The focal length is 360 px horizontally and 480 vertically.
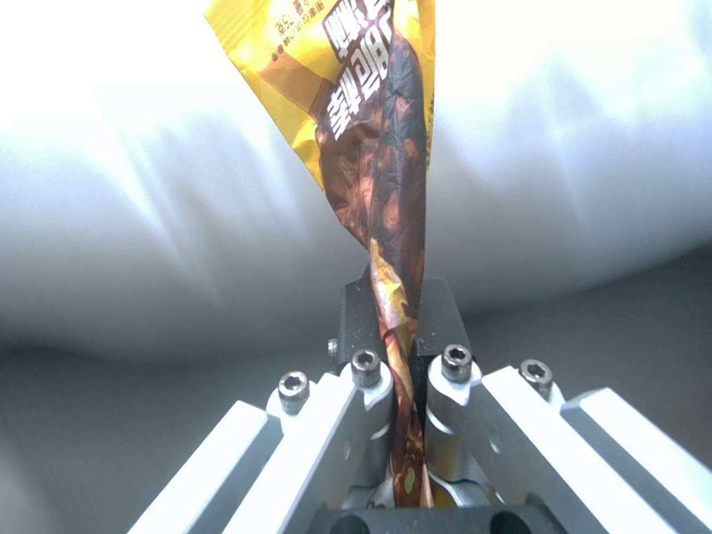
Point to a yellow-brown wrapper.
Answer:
[371,134]

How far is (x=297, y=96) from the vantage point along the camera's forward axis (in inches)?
4.70

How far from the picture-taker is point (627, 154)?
0.860 feet

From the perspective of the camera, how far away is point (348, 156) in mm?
118
